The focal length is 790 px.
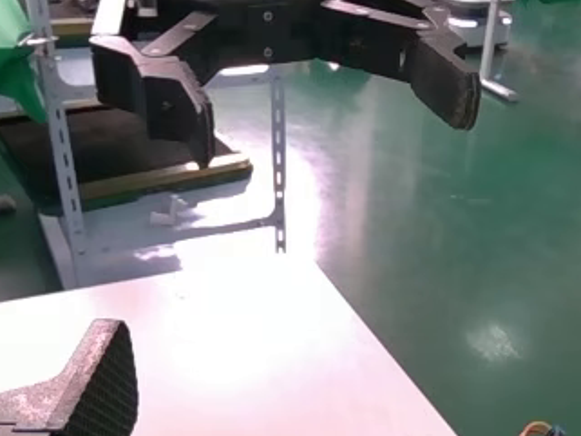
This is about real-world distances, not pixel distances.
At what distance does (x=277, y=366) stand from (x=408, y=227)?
70.24 inches

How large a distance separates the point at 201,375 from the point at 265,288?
192 mm

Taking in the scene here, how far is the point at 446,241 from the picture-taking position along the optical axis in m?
2.566

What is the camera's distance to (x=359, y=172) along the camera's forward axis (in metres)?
3.024

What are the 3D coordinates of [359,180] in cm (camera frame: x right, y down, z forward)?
(26.2, -13.7, 298.1)

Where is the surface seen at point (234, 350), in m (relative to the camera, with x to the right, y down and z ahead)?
(-0.067, 0.162, 0.956)

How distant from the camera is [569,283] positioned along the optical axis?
7.627 feet

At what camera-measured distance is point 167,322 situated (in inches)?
39.57

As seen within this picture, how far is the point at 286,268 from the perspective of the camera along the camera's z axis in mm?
1114

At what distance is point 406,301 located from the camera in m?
2.261

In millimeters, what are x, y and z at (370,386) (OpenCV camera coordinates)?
(92, 193, 888)

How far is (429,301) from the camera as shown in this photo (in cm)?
225.7

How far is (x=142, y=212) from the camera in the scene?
6.544ft

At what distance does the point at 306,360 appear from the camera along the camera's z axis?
931mm
